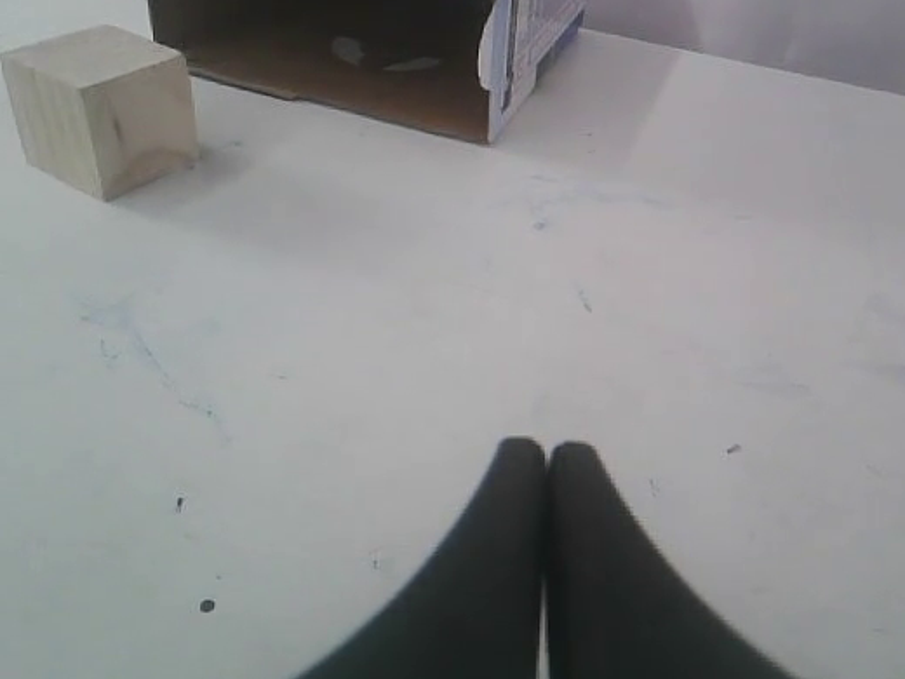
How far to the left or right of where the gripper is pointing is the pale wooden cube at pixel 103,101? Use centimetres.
From here, 21.2 cm to the left.

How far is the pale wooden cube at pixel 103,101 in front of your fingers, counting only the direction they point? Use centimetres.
32.6 cm ahead.

